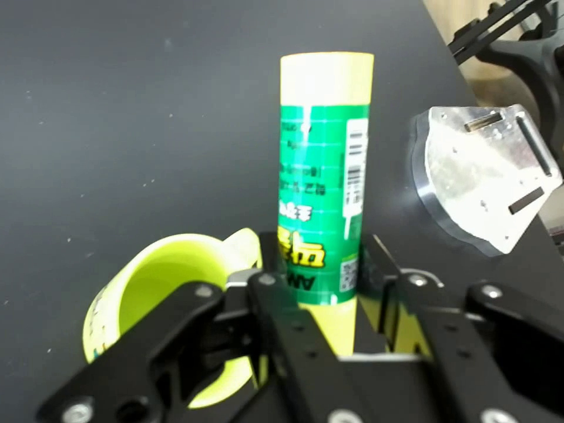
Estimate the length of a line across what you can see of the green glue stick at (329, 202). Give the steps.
Real span ≈ 3.1 cm
Opposite edges: (278, 200), (362, 204)
Span in the image = sqrt((362 - 278)^2 + (204 - 200)^2) = 84 px
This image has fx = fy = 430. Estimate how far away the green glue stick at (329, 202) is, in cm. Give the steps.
Depth = focal length * real span / span in the image = 430 * 3.1 / 84 = 15.9 cm
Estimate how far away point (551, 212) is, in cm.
205.8
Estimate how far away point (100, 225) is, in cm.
30.5
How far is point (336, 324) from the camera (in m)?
0.163
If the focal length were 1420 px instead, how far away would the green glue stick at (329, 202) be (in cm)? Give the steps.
Depth = focal length * real span / span in the image = 1420 * 3.1 / 84 = 52.4 cm
